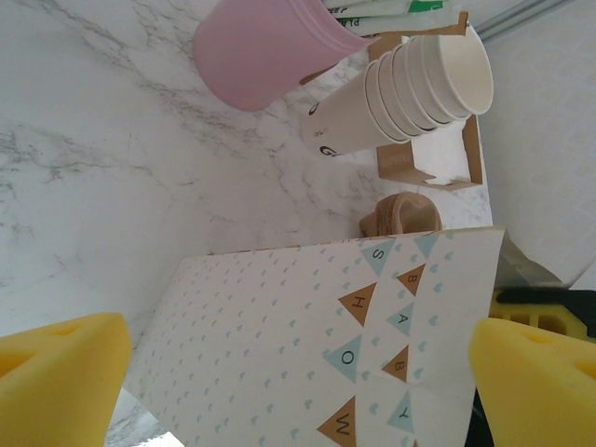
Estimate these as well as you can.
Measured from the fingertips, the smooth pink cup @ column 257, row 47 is 27 centimetres away.
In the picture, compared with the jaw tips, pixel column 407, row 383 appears lower.
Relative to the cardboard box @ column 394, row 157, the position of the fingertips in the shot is lower.
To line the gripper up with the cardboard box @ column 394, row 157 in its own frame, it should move 13 centimetres right and 9 centimetres down.
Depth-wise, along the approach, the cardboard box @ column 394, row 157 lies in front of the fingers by 42 centimetres.
